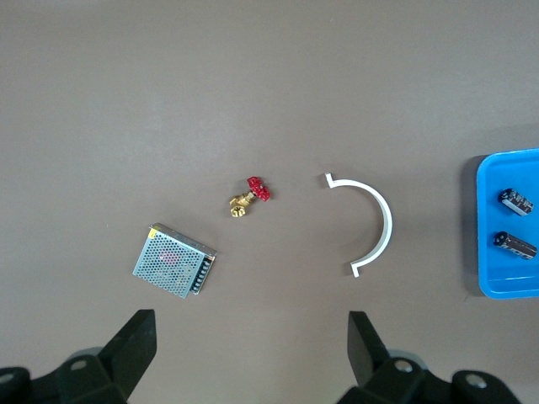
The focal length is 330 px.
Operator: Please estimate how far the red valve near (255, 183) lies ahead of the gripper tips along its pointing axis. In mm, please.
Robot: about 409 millimetres
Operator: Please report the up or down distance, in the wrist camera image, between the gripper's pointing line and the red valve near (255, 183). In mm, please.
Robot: up by 66 millimetres
